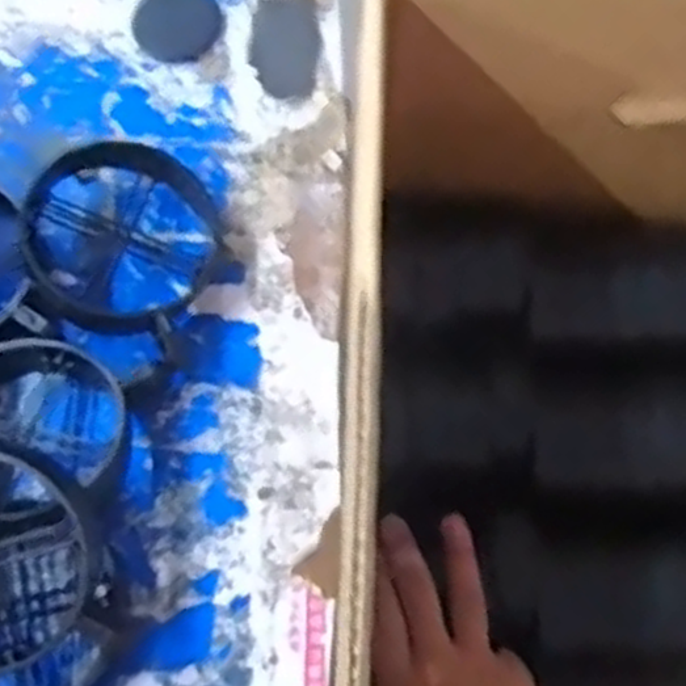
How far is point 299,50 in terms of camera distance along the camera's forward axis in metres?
0.587

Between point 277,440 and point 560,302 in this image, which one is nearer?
point 277,440

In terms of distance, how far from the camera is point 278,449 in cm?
51.1

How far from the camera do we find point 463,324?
664 mm

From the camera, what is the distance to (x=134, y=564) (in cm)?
49.0

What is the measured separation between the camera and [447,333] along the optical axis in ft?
2.168

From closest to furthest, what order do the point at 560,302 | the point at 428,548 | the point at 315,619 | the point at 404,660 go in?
the point at 315,619, the point at 404,660, the point at 428,548, the point at 560,302

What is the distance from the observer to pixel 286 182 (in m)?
0.562

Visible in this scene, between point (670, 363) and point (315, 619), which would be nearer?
point (315, 619)

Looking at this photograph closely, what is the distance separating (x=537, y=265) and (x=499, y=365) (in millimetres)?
76

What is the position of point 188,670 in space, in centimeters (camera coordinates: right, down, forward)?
(-7.2, 15.3, 47.1)

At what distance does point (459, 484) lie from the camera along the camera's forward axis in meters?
0.634

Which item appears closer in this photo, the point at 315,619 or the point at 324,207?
the point at 315,619

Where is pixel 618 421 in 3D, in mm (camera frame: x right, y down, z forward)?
(174, 50, 658)

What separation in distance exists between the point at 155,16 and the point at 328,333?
221 mm

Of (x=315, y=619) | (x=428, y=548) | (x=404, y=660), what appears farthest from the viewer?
(x=428, y=548)

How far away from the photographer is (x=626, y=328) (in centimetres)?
68.5

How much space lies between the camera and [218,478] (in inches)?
19.84

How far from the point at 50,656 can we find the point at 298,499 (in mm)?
139

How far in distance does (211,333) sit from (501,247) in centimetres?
23.8

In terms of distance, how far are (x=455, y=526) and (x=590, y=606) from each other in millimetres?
93

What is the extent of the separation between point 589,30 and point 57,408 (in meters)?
0.357

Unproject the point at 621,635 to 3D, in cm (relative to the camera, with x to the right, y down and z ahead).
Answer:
(16.2, 17.0, 60.3)
